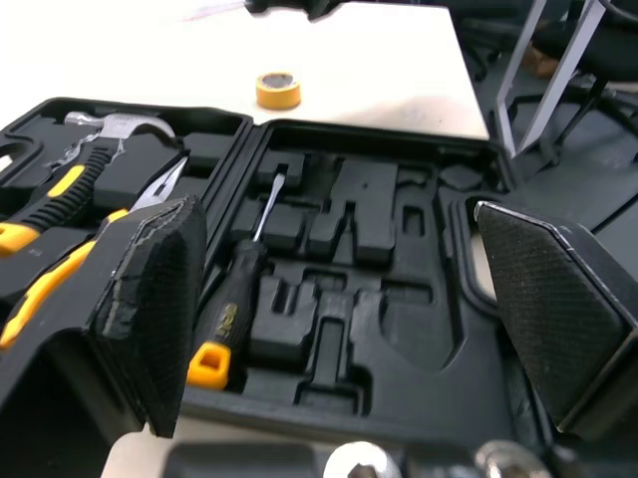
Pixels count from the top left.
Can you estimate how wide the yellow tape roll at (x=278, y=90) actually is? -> 4.4 cm
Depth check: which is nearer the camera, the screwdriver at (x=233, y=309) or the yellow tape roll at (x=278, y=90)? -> The screwdriver
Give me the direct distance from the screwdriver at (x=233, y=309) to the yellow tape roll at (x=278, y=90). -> 26.9 cm
